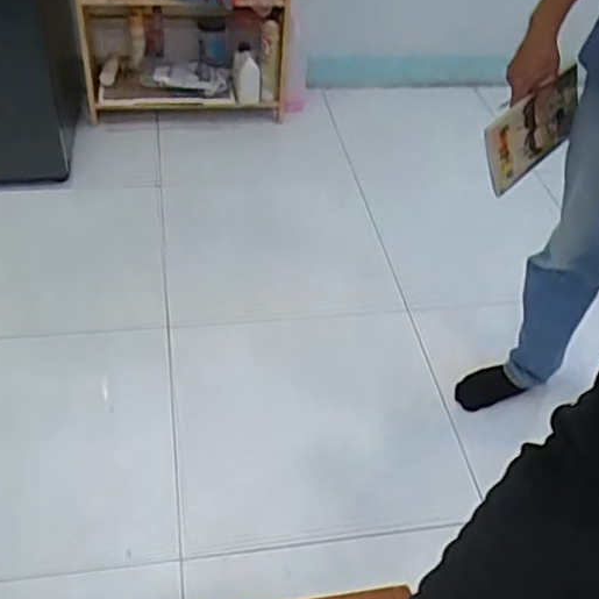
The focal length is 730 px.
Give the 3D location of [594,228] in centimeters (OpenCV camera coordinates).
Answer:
(52.5, -12.6, 129.0)

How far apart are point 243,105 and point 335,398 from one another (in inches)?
51.65

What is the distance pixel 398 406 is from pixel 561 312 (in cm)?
46.9

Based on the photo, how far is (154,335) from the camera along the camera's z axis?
1696 millimetres

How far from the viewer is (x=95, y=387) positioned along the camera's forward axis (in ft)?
5.299

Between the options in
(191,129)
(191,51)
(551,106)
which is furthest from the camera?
(191,51)

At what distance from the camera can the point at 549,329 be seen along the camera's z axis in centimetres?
155.1

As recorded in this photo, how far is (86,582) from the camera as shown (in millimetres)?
1260

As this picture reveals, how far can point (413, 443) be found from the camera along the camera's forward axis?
165.6 cm

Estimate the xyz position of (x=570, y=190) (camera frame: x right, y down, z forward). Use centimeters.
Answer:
(47.5, -19.2, 127.5)

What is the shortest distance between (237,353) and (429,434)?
49.4 cm

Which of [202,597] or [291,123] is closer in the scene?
[202,597]

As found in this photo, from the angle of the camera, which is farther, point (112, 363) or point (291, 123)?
point (291, 123)

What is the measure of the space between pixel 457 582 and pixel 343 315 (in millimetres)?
1530

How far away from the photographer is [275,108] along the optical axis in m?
2.716

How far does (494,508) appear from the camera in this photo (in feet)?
1.200

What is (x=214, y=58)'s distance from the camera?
280.0 centimetres

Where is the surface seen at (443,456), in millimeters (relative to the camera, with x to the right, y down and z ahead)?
(316, 344, 1590)

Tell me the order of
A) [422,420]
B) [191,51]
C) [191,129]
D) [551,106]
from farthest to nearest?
1. [191,51]
2. [191,129]
3. [422,420]
4. [551,106]

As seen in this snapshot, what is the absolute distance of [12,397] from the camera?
61.14 inches

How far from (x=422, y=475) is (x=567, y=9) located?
0.934 meters

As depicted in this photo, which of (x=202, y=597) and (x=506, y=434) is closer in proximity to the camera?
(x=202, y=597)

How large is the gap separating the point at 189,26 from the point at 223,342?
146.9 cm
